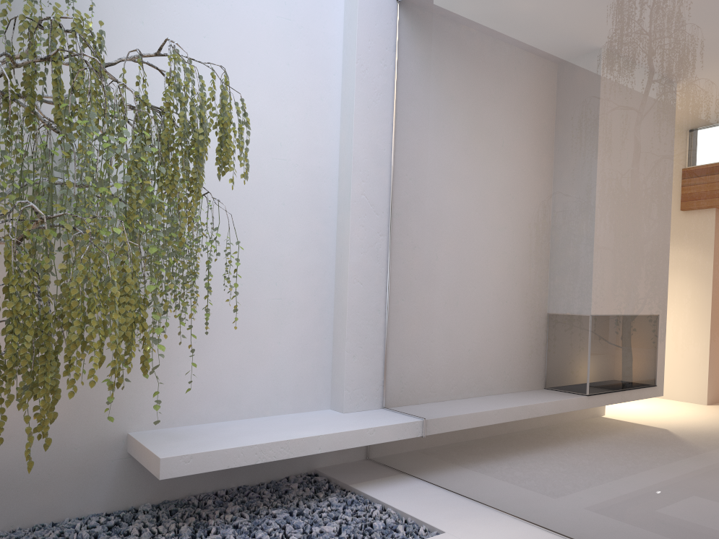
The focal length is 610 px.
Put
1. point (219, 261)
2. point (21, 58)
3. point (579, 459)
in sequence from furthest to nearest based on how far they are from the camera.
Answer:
point (219, 261), point (579, 459), point (21, 58)

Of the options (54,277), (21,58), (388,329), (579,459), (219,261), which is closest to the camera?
(21,58)

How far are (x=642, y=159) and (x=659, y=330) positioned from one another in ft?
2.48

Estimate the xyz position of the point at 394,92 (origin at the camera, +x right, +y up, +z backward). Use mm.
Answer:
(223, 1202, -4335)

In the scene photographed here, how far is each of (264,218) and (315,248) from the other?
1.21 feet

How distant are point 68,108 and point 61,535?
209 cm

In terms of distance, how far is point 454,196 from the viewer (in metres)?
3.66

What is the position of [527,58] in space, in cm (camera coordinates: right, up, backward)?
(84, 111, -317)

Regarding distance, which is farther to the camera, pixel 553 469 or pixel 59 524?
pixel 59 524

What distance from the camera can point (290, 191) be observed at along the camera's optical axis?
418cm

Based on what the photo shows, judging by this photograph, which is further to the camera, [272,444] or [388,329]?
[388,329]

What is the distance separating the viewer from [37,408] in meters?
2.18

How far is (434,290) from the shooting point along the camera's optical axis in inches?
149

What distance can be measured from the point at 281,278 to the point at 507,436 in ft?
5.95

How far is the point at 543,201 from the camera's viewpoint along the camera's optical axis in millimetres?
2997

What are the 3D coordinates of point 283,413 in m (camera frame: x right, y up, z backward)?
(-0.45, -0.93, -4.12)

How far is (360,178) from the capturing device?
166 inches

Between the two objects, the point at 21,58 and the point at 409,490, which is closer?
the point at 21,58

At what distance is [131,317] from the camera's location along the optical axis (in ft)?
7.42

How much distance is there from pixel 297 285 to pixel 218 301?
19.0 inches

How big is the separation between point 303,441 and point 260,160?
1.75 m

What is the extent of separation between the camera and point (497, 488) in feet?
10.4

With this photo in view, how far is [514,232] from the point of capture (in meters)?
3.18
